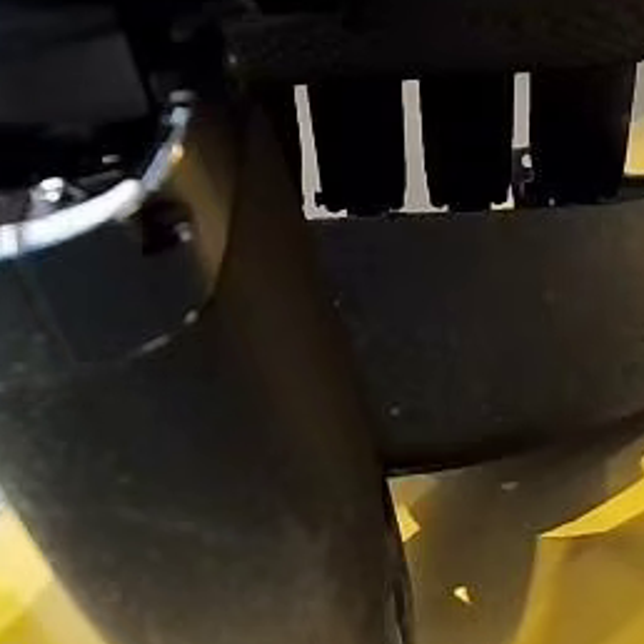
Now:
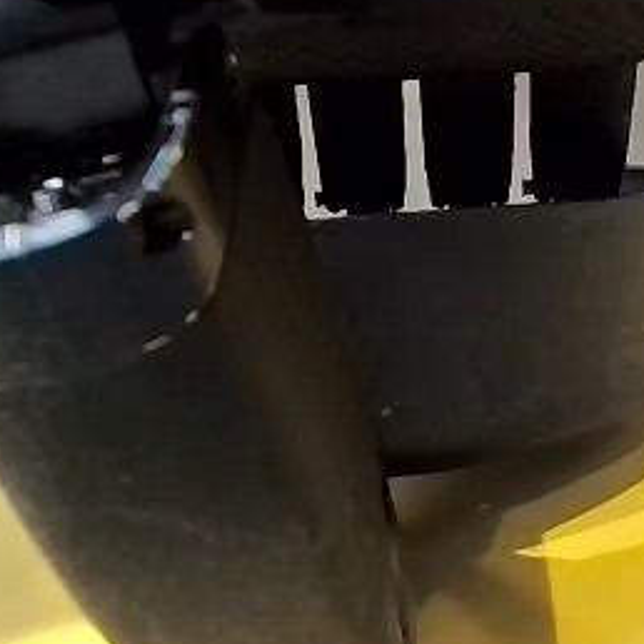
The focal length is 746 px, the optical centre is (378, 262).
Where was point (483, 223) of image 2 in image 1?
on the gripper
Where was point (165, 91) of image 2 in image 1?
on the gripper
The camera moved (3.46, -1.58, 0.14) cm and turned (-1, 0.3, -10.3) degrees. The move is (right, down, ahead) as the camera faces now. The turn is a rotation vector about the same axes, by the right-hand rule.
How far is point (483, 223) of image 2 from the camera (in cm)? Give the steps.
Same point in image 1: it moves with the camera, so can't triangulate
Depth ≈ 9.3 cm
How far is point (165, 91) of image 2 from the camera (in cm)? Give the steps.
Same point in image 1: it moves with the camera, so can't triangulate
Depth ≈ 5.7 cm
